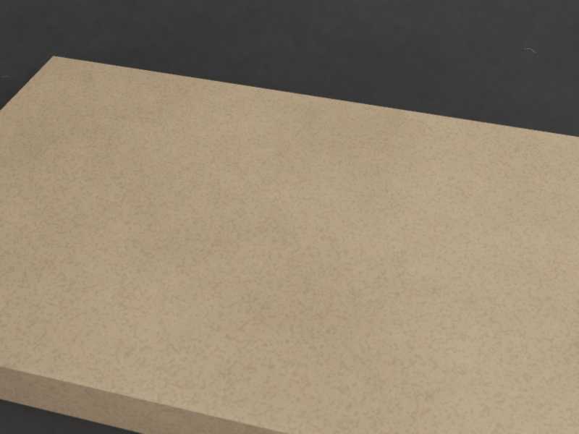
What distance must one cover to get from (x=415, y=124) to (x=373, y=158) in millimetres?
27

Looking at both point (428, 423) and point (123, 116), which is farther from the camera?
point (123, 116)

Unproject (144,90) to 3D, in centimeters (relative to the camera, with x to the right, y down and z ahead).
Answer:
(-5.6, -4.9, 24.9)

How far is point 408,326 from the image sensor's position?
6.79 inches

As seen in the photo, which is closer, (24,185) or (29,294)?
(29,294)

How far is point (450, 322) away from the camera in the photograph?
0.174 m

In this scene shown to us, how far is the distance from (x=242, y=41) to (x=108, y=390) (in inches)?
8.14

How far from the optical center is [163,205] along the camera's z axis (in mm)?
204

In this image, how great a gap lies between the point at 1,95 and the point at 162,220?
0.130 metres

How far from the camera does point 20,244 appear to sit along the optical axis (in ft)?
0.623

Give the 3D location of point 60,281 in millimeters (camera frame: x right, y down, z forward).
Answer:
(-64, 18, 180)

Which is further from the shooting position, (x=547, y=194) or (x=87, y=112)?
(x=87, y=112)

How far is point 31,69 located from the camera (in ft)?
0.966

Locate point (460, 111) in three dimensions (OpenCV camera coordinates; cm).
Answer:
(7.4, -4.6, 27.9)

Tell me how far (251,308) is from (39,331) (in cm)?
5.6

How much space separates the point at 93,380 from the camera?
158 millimetres

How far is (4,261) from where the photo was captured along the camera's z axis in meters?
0.185

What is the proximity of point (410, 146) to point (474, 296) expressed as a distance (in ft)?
0.223

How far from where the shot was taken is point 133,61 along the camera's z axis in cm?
30.2

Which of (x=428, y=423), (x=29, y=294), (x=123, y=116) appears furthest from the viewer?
(x=123, y=116)

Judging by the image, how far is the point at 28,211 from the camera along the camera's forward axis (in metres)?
0.200

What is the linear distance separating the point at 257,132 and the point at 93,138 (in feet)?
0.190

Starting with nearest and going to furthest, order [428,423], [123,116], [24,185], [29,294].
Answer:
1. [428,423]
2. [29,294]
3. [24,185]
4. [123,116]
